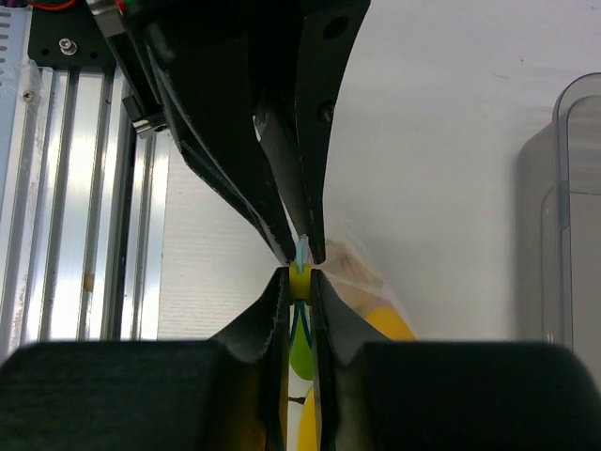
Prompt: What's the camera's distance to the spot at pixel (465, 36)?
Response: About 0.366 meters

Prompt: what depth is the spot at pixel (168, 241) at
Response: About 0.314 meters

Prompt: Which is the more distant of the spot at pixel (311, 35) and the spot at pixel (239, 156)?
Response: The spot at pixel (239, 156)

Prompt: Note to self: check how much farther the spot at pixel (540, 16) is from the camera than the spot at pixel (7, 100).
Response: About 0.064 meters

Prompt: The spot at pixel (527, 160) is how far from the camera?
Response: About 0.355 meters

